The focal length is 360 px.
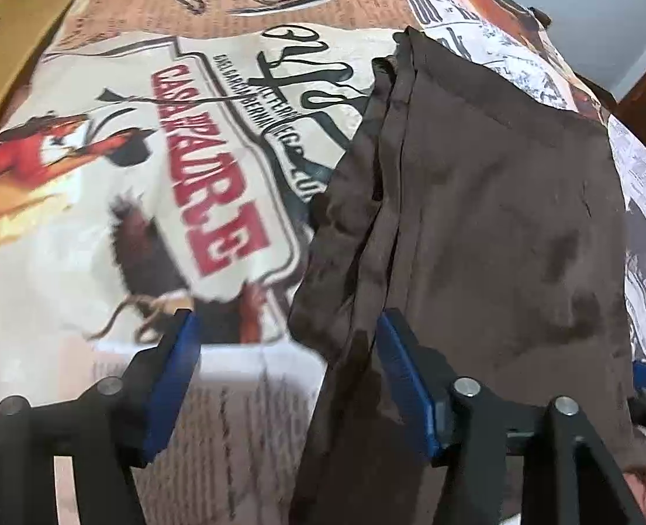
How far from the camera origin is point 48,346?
14.1cm

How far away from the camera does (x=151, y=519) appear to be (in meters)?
0.114

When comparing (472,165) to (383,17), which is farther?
(383,17)

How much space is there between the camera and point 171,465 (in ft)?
0.427

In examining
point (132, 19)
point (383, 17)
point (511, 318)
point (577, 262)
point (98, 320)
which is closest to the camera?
point (98, 320)

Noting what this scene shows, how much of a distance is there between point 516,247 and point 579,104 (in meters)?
0.264

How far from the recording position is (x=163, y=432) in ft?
0.244

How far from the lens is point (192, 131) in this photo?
8.32 inches

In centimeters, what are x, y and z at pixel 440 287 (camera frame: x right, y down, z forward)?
(5.9, 1.3, 17.4)

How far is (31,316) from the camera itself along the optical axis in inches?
5.55

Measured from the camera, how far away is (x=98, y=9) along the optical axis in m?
0.280

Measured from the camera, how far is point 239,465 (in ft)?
0.440

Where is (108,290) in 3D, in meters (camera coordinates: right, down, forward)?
(-0.108, 0.017, 0.160)

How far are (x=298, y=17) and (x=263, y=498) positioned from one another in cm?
42.5

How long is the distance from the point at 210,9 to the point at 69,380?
1.333 feet

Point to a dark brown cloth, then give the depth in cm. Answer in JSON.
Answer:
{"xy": [493, 211], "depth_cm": 20.2}

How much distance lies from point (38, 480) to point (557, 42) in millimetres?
2193

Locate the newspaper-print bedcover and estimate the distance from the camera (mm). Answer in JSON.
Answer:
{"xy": [171, 176], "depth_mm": 184}

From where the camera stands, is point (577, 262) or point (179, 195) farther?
point (577, 262)
